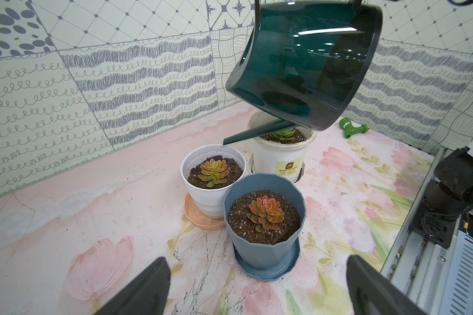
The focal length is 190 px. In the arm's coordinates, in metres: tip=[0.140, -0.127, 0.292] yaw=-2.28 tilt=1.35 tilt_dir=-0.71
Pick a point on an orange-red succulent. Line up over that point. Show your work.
Orange-red succulent: at (265, 213)
Spot straight below the gripper: below the image
Offset right in the image ≈ 0.010 m
Offset up in the image ≈ 0.147 m
Image right, in the arm's axes = (cos(yaw), sin(yaw)) = (cos(-2.28), sin(-2.28)) = (-0.651, -0.759)
Image up, in the arm's axes = (-sin(yaw), cos(yaw)) = (0.759, -0.651)
Move = offset right * image right + offset up * image up = 0.010 * (-0.651, -0.759) + 0.147 * (0.759, -0.651) = (0.105, -0.103) m
New position = tip + move = (0.140, -0.127) + (0.105, -0.103) = (0.245, -0.230) m
Distance to move = sqrt(0.105^2 + (-0.103)^2) = 0.147 m
Lined up already (within 0.02 m)? 0.147 >= 0.02, so no
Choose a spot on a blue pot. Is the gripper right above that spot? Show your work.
Blue pot: at (265, 252)
Spot straight below the gripper: below the image
Offset right in the image ≈ 0.009 m
Offset up in the image ≈ 0.089 m
Image right, in the arm's axes = (cos(yaw), sin(yaw)) = (cos(-2.28), sin(-2.28)) = (-0.651, -0.759)
Image up, in the arm's axes = (-sin(yaw), cos(yaw)) = (0.759, -0.651)
Move = offset right * image right + offset up * image up = 0.009 * (-0.651, -0.759) + 0.089 * (0.759, -0.651) = (0.062, -0.065) m
New position = tip + move = (0.140, -0.127) + (0.062, -0.065) = (0.202, -0.192) m
Distance to move = sqrt(0.062^2 + (-0.065)^2) = 0.090 m
Lined up (within 0.02 m)? 0.090 >= 0.02, so no
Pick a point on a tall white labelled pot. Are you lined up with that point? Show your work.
Tall white labelled pot: at (279, 161)
Spot straight below the gripper: below the image
Offset right in the image ≈ 0.048 m
Offset up in the image ≈ 0.290 m
Image right, in the arm's axes = (cos(yaw), sin(yaw)) = (cos(-2.28), sin(-2.28)) = (-0.651, -0.759)
Image up, in the arm's axes = (-sin(yaw), cos(yaw)) = (0.759, -0.651)
Move = offset right * image right + offset up * image up = 0.048 * (-0.651, -0.759) + 0.290 * (0.759, -0.651) = (0.189, -0.225) m
New position = tip + move = (0.140, -0.127) + (0.189, -0.225) = (0.329, -0.352) m
Distance to move = sqrt(0.189^2 + (-0.225)^2) = 0.294 m
Lined up (within 0.02 m)? 0.294 >= 0.02, so no
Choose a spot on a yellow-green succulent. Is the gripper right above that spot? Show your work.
Yellow-green succulent: at (213, 172)
Spot straight below the gripper: below the image
Offset right in the image ≈ -0.090 m
Offset up in the image ≈ 0.231 m
Image right, in the arm's axes = (cos(yaw), sin(yaw)) = (cos(-2.28), sin(-2.28)) = (-0.651, -0.759)
Image up, in the arm's axes = (-sin(yaw), cos(yaw)) = (0.759, -0.651)
Move = offset right * image right + offset up * image up = -0.090 * (-0.651, -0.759) + 0.231 * (0.759, -0.651) = (0.234, -0.082) m
New position = tip + move = (0.140, -0.127) + (0.234, -0.082) = (0.374, -0.209) m
Distance to move = sqrt(0.234^2 + (-0.082)^2) = 0.248 m
Lined up (within 0.02 m)? 0.248 >= 0.02, so no
